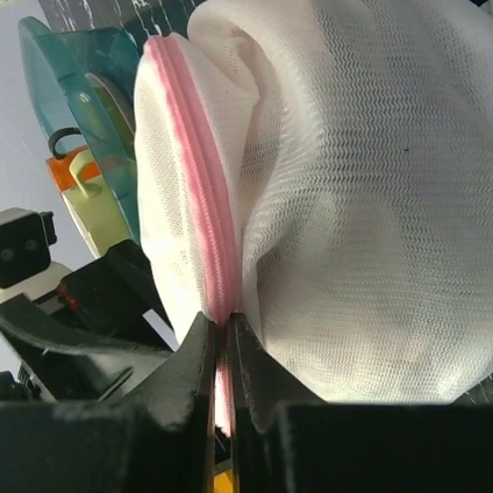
What is the remaining forward travel for the fingers to reach the bag at pixel (347, 178)? No need to be exact.
Approx. 7 mm.
What's the horizontal offset of the bag at pixel (347, 178) from the tool tip in this view? No need to be exact.
Roughly 32 mm to the right for the bag at pixel (347, 178).
